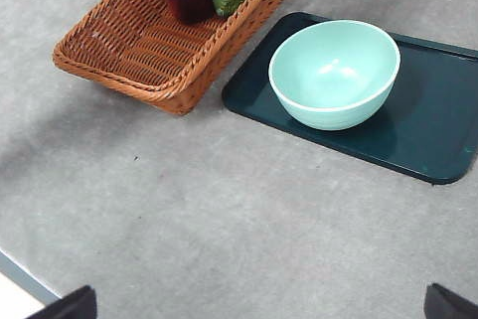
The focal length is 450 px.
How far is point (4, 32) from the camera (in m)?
0.666
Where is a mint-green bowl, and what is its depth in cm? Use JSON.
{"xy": [333, 73], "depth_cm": 46.8}
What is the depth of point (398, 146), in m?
0.417
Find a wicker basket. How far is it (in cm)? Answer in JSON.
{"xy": [127, 46], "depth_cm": 56.8}
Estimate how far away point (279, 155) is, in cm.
44.5
